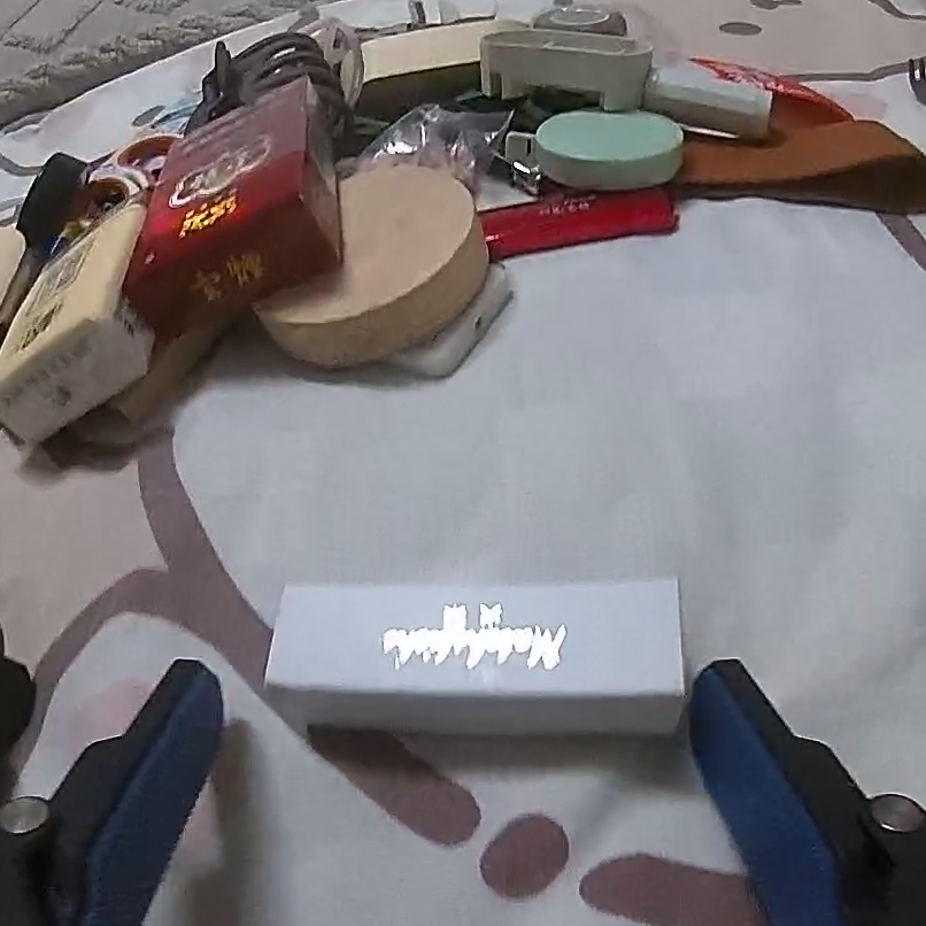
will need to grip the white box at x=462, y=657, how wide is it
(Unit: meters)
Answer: The white box at x=462, y=657: about 0.023 meters.
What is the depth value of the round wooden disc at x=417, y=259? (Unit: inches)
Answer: 6.8 inches from the camera.
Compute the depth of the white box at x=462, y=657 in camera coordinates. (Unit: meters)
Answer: Around 0.103 meters.
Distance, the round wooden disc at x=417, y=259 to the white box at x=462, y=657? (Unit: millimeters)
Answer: Roughly 107 millimeters in a straight line.
